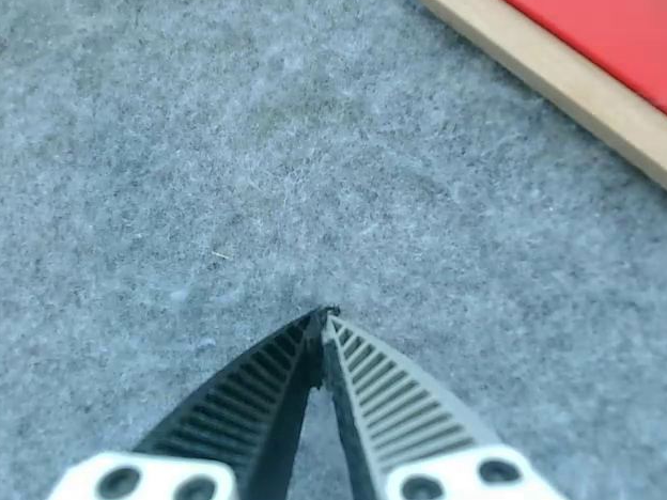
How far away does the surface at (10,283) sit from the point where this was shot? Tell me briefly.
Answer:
The depth of the surface at (10,283) is 168 mm.
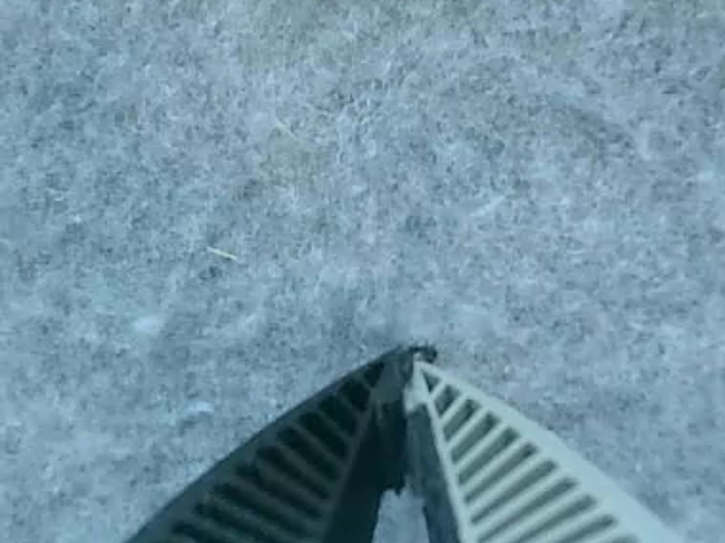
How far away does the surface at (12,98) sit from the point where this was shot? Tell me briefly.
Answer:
The depth of the surface at (12,98) is 166 mm.
